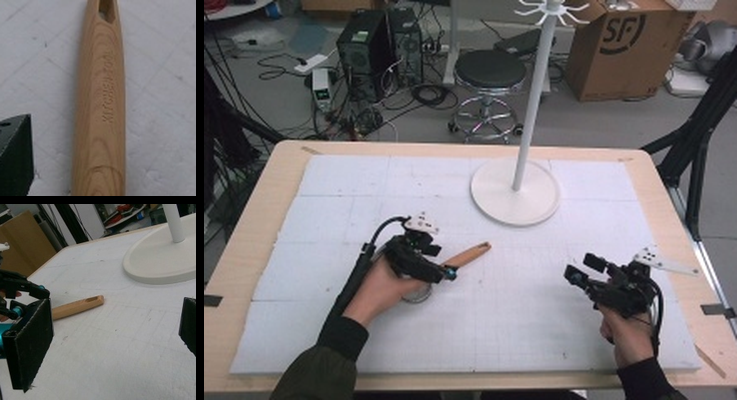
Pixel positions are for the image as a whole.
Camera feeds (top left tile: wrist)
Input: Depth of the point at 142,62 from the viewer? I need it in millimeters.
Output: 170
Input: Depth of the wooden handle at 100,107 from the viewer? I need it in millimeters.
Output: 128
Input: Depth of the point at 141,137 from the viewer? I need it in millimeters.
Output: 147
Input: Depth of the point at 34,33 from the viewer? I need it in millimeters.
Output: 165
Input: Depth of the point at 85,147 from the viewer? I need it in millimeters.
Output: 120
Input: Depth of the point at 20,155 from the viewer? I need it in millimeters.
Output: 89
